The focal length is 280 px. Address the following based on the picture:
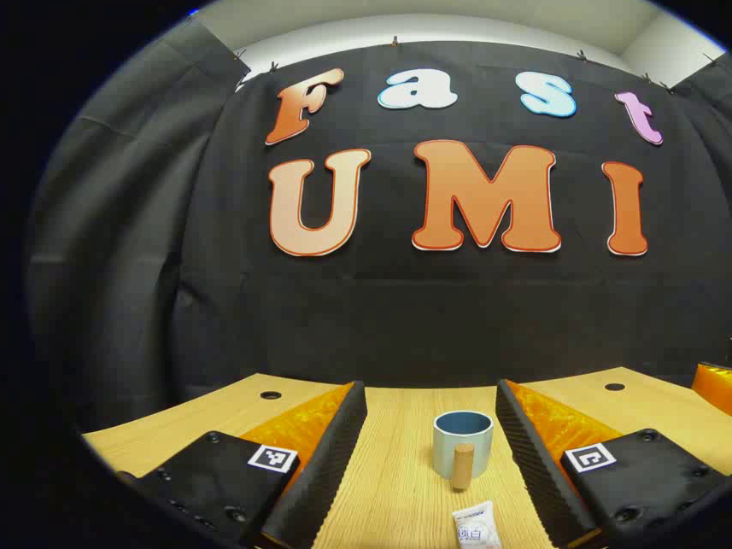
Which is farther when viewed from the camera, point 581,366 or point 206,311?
point 206,311

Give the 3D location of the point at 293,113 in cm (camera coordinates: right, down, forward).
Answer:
(-29.0, -62.0, 77.2)

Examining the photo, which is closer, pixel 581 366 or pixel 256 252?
pixel 581 366

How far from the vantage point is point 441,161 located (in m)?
0.670

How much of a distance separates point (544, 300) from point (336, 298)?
57.4 centimetres

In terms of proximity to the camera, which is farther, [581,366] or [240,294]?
[240,294]

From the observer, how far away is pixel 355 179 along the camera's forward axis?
72.8 cm

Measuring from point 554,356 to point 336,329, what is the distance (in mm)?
625

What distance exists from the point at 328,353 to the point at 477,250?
528 mm

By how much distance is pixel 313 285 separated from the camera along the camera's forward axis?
30.44 inches

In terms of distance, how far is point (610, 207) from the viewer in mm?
541

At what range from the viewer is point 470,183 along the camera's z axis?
651 mm

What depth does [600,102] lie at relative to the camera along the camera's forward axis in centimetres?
50.7

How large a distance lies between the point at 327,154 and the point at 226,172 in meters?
0.382

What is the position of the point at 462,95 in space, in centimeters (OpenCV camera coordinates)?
(25.9, -64.9, 64.8)

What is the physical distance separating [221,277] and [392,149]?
68.7 centimetres

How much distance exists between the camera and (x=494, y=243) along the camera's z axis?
64.8 centimetres

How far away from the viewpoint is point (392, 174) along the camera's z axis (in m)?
0.709

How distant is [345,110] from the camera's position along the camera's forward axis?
0.732 metres

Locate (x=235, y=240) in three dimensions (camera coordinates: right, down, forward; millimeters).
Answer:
(-434, -123, 819)

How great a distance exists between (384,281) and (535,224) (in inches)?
17.45
